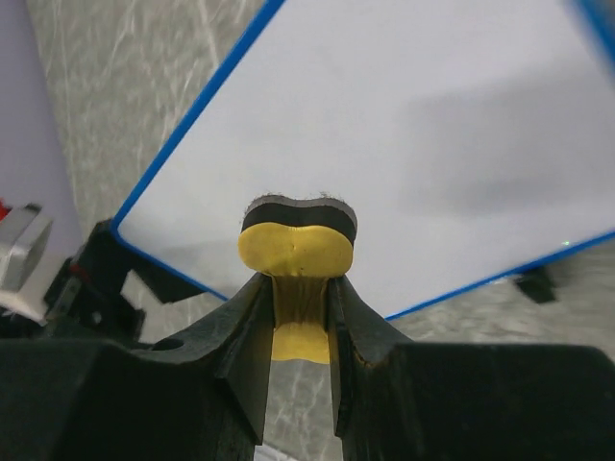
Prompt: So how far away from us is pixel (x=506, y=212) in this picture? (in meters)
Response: About 0.207 m

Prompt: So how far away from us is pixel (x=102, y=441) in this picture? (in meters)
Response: About 0.035 m

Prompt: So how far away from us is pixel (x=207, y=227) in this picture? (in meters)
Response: About 0.257 m

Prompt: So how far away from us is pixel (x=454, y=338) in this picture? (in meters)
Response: About 0.299 m

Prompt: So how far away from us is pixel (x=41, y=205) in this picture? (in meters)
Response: About 0.691 m

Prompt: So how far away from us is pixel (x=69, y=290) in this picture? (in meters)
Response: About 0.275 m

